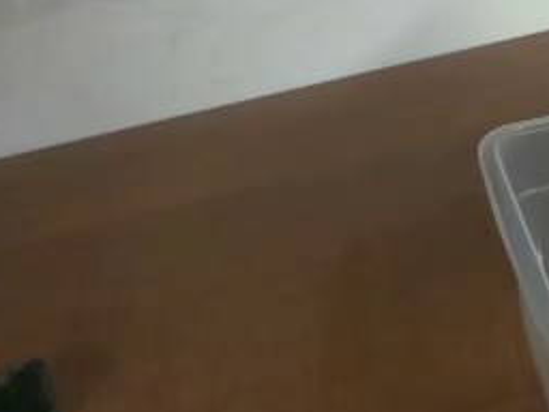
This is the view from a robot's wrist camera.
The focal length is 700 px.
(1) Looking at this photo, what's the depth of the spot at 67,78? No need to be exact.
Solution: 25 inches
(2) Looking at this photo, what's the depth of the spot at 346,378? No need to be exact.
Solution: 13 inches
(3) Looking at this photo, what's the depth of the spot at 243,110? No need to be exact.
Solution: 25 inches
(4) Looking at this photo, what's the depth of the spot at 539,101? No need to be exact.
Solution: 20 inches
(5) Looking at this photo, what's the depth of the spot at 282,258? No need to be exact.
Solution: 17 inches
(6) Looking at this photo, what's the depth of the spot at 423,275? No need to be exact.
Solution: 15 inches
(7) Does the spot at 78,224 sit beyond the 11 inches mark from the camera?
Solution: yes
